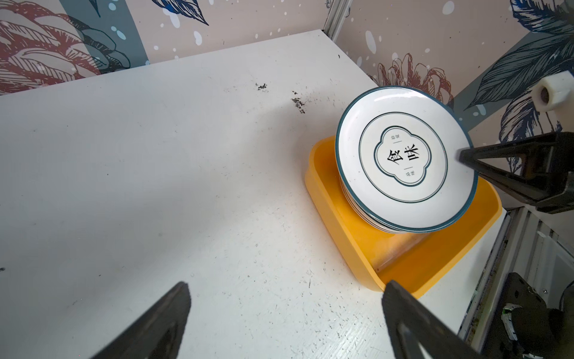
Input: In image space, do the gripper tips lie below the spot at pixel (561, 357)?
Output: no
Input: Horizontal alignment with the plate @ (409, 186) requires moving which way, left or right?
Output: right
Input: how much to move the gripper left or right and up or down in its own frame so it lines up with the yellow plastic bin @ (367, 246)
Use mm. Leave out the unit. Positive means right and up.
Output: [146, -173]
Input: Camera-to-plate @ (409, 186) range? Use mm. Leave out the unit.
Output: 253
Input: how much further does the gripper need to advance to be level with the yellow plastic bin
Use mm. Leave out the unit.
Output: 200
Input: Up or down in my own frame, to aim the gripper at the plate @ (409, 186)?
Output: down
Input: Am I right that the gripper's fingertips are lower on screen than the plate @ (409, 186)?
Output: yes
